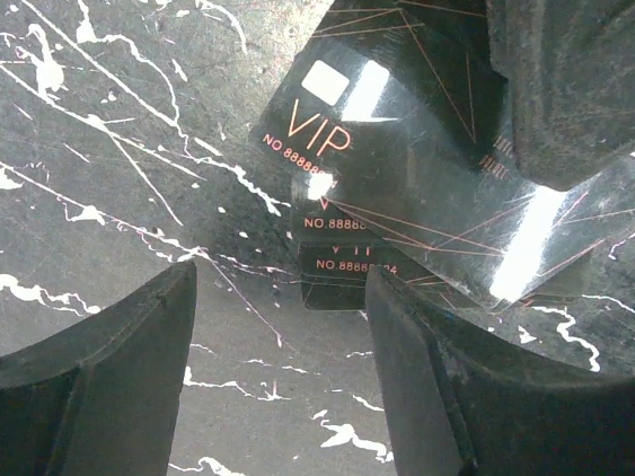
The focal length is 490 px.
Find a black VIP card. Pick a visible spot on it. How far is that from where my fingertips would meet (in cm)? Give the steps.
Where the fingertips would meet: at (277, 275), depth ≈ 14.9 cm
Black VIP card: at (385, 122), depth ≈ 14.3 cm
Ahead = object depth - fingertip depth = 14.3 - 14.9 = -0.6 cm
Right of the fingertips ≈ 3.2 cm
Down from the fingertips ≈ -4.6 cm
Straight-line distance = sqrt(ahead^2 + right^2 + down^2) = sqrt((-0.6)^2 + 3.2^2 + (-4.6)^2) = 5.6 cm
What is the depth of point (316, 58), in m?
0.142
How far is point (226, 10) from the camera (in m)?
0.142
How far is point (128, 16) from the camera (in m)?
0.146
